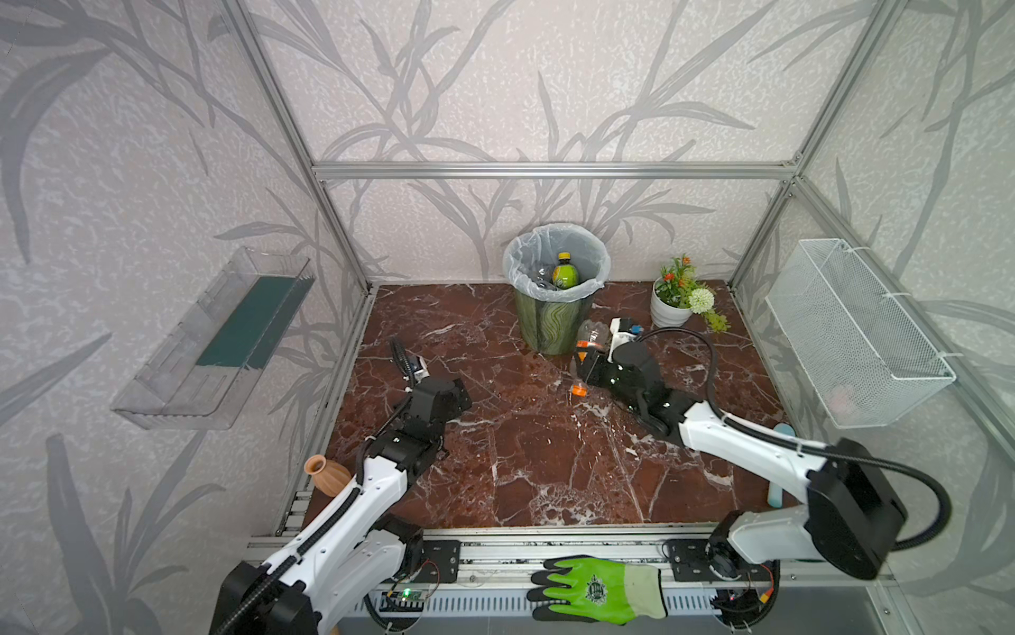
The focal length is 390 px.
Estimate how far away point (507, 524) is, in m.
0.802
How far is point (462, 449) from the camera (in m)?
0.896
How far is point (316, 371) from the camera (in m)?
1.025
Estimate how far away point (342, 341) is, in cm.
115.3
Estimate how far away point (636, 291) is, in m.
1.221
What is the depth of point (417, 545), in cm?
66.4
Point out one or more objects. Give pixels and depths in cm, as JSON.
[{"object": "green and black work glove", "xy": [587, 588], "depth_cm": 70.8}]
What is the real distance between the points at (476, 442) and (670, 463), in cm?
44.6
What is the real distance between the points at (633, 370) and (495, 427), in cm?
43.6
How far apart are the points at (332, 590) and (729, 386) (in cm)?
93.3
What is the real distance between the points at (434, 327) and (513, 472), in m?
0.475
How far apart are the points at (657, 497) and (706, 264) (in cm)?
73.2
